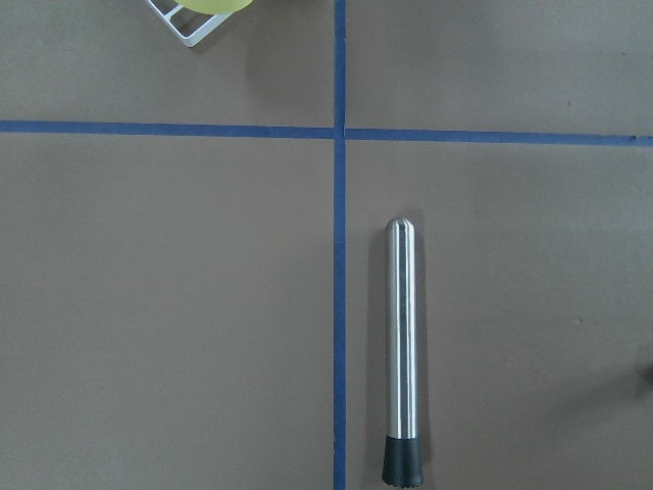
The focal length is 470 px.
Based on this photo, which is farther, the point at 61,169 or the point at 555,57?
the point at 555,57

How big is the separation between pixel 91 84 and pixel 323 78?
0.20 meters

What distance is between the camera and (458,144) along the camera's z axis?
1.353 ft

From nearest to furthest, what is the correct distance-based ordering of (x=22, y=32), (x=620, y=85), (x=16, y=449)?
(x=16, y=449)
(x=22, y=32)
(x=620, y=85)

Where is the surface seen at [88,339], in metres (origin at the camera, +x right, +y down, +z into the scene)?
(-0.191, 0.073, 0.380)

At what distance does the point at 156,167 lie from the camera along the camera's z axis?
395mm

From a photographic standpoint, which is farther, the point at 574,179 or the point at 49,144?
the point at 574,179

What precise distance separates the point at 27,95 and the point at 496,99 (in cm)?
39.9

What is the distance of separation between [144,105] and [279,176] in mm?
127

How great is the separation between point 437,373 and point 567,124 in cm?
24.7

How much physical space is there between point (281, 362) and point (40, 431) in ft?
0.64

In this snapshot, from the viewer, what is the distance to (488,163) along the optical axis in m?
0.41

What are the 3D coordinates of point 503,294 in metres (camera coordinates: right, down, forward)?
(0.150, 0.040, 0.404)

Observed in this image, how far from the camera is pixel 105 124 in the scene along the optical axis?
395mm

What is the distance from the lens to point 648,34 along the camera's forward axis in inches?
17.03

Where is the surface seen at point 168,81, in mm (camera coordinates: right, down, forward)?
(-134, -141, 401)

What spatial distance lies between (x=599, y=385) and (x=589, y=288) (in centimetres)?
8.2

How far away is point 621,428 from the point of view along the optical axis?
0.40m

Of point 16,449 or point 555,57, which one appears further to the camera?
point 555,57

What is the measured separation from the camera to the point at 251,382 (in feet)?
1.26

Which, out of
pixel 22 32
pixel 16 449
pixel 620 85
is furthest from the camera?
pixel 620 85

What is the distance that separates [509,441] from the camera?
39.3cm

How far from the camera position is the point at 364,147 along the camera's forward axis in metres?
0.41
